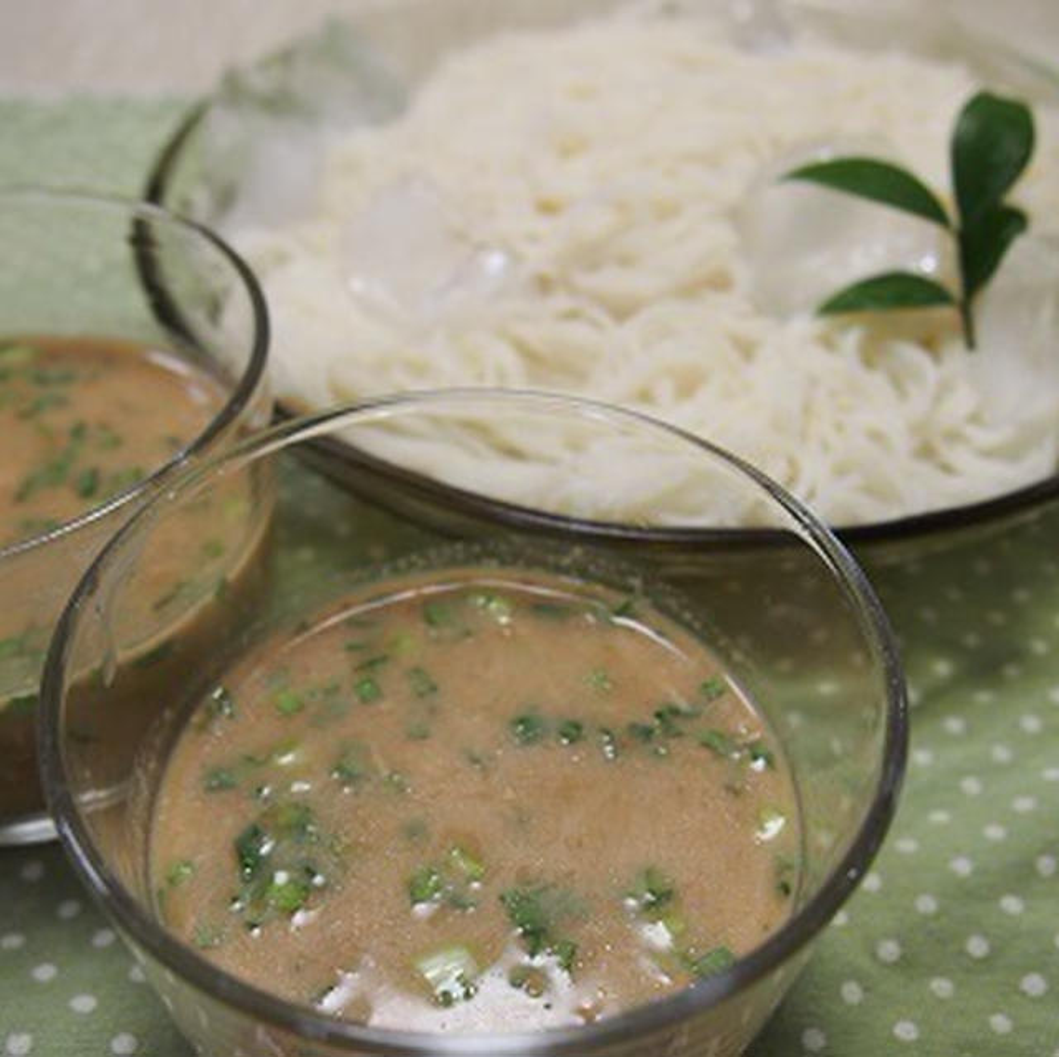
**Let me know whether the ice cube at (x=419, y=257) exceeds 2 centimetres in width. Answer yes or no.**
yes

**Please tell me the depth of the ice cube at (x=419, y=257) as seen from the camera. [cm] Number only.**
48.3

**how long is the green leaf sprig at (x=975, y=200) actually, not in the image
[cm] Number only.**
5.0

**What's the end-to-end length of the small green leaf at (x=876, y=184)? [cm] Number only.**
2.8

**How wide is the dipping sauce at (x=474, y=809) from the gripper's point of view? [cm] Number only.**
9.4

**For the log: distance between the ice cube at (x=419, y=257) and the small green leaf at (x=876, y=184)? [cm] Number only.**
8.8

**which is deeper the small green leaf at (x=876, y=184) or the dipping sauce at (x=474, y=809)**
small green leaf

